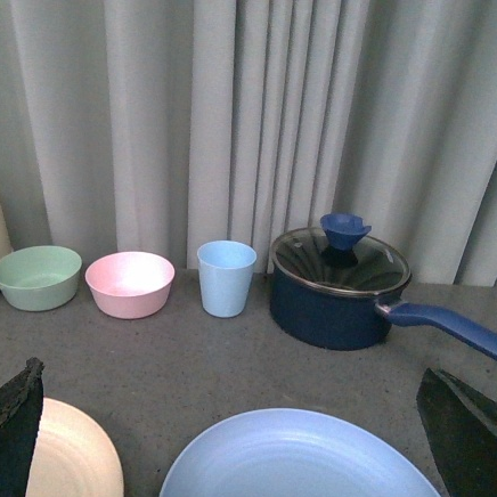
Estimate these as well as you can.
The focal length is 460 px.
**Is the light blue plate at pixel x=274, y=478 located left or right of the gripper in the camera view?**
right

**With a forward move of 7 cm, do the fingertips end up short of where they'd be level with the light blue plate at pixel x=274, y=478?**
yes

